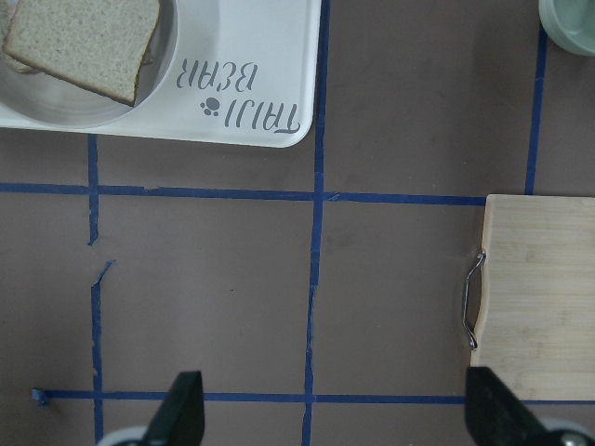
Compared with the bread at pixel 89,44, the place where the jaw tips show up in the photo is lower.
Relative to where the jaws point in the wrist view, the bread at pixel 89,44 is 0.197 m up.
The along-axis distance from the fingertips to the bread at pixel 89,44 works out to 0.264 m.
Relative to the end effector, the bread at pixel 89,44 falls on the left.
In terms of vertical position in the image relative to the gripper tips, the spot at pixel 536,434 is further down.
